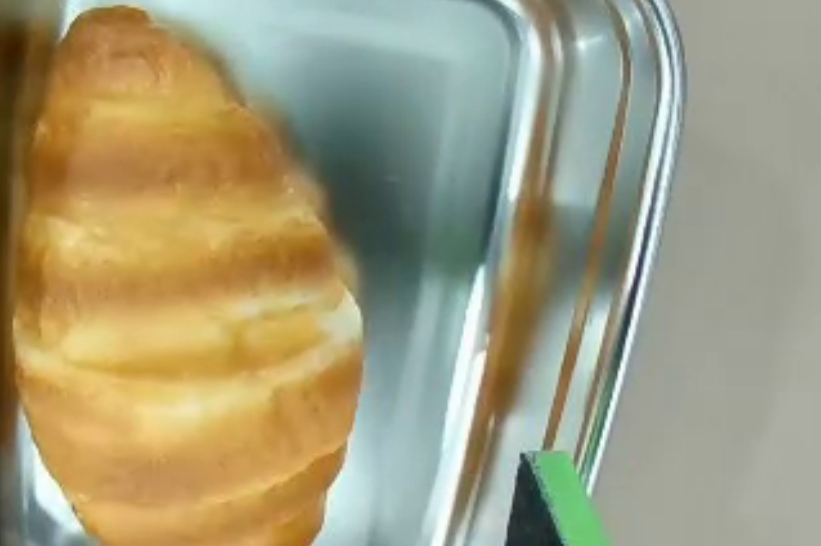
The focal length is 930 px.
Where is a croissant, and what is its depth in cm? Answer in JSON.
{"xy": [184, 351], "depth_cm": 16.2}
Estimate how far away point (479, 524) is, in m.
0.197
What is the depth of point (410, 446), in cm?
20.4
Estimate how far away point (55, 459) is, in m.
0.172
